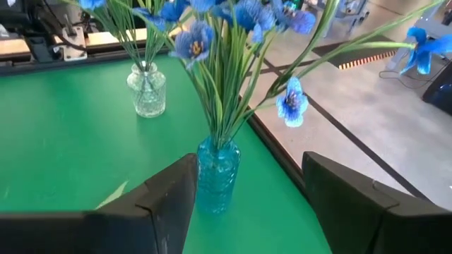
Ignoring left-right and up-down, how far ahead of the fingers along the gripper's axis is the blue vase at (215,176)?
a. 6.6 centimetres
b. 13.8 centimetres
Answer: b.
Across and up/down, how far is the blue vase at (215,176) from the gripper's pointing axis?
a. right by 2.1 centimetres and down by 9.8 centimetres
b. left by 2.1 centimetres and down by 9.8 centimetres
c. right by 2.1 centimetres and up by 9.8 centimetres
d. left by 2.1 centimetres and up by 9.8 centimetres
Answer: b.
